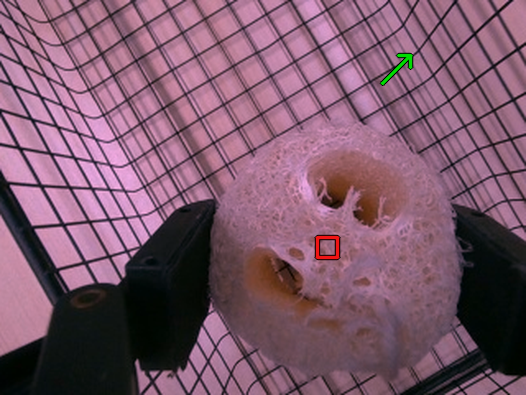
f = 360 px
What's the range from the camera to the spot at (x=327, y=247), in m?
0.07
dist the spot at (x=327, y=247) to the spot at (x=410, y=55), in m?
0.13
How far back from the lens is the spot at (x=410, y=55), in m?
0.16
